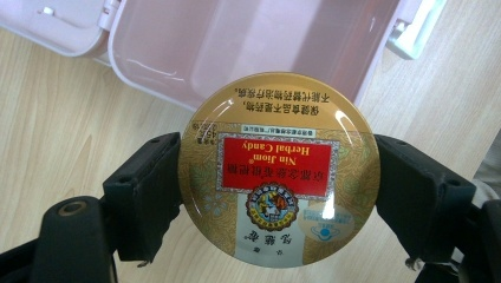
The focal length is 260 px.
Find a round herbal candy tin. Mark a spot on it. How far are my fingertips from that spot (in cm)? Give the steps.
Where the fingertips would meet: pixel (272, 158), depth ≈ 11.4 cm
Round herbal candy tin: pixel (279, 156), depth ≈ 8.4 cm
Forward = object depth − fingertip depth = 8.4 − 11.4 = -3.0 cm
Right of the fingertips ≈ 0.0 cm
Down from the fingertips ≈ -0.3 cm
Distance = √(forward² + right² + down²) = √((-3.0)² + 0.0² + (-0.3)²) = 3.0 cm
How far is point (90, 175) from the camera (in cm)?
31.3
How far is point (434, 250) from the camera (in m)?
0.068
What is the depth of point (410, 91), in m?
0.260
